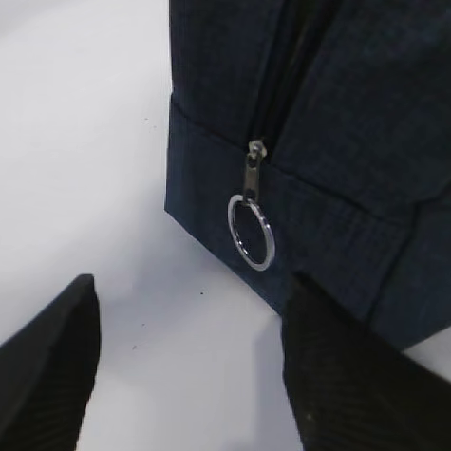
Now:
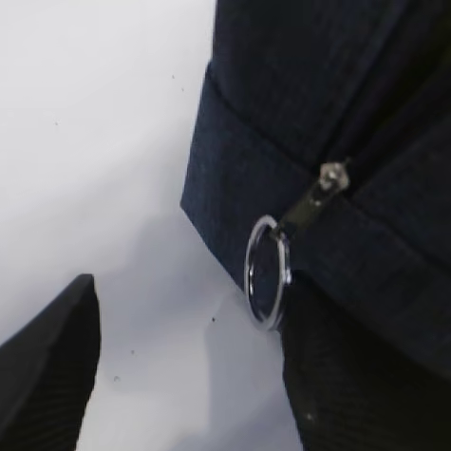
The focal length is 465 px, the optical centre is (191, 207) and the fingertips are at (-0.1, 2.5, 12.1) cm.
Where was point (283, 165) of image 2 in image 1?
[227, 149]
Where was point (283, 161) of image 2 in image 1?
[227, 146]
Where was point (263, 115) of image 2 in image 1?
[208, 118]
